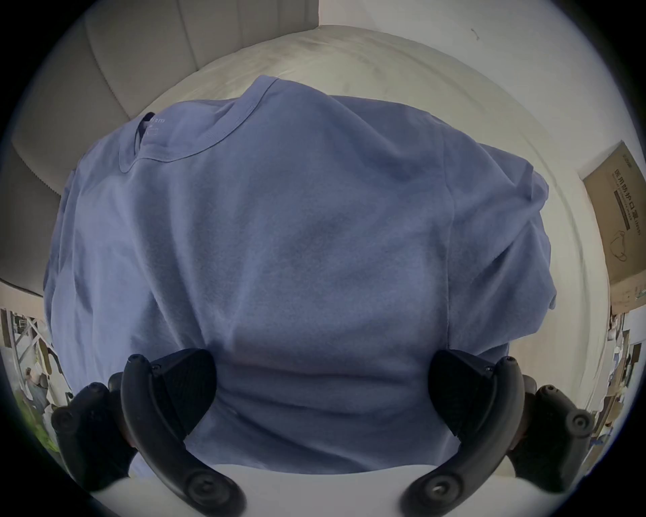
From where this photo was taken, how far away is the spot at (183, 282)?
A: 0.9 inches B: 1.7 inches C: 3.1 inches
C
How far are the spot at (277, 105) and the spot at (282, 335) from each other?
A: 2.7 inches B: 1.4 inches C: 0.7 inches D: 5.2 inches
D
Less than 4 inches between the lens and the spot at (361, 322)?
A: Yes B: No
A
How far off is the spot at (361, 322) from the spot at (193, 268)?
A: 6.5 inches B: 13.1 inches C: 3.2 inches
C
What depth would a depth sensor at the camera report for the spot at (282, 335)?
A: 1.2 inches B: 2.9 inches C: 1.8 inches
B
